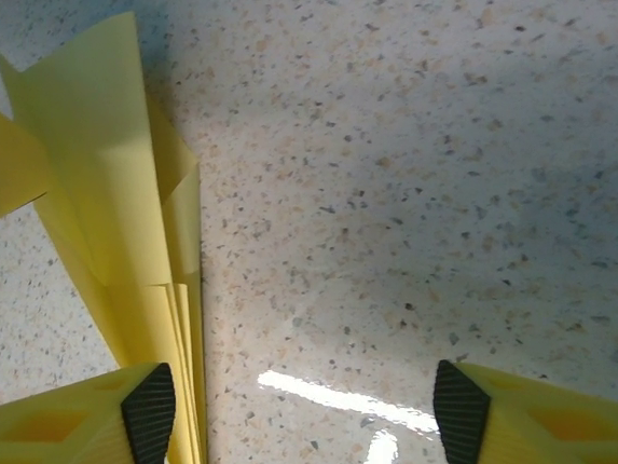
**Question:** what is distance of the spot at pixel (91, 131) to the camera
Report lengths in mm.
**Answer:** 165 mm

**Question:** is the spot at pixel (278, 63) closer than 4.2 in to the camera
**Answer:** no

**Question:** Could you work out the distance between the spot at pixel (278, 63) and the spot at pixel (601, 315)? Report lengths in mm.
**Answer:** 118 mm

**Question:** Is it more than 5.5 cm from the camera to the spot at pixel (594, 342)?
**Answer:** yes

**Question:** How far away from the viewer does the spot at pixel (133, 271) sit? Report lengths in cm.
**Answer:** 16 cm

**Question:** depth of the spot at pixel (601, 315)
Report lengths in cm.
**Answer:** 10 cm

